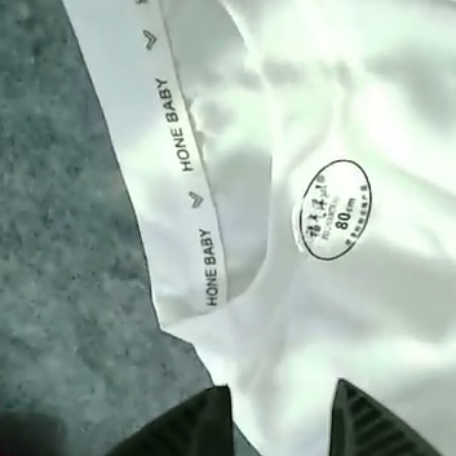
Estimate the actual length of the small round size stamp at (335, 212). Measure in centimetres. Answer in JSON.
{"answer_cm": 3.3}
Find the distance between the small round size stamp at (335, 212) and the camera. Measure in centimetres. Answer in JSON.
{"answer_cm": 19.2}
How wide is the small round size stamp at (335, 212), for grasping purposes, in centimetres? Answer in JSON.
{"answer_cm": 2.3}
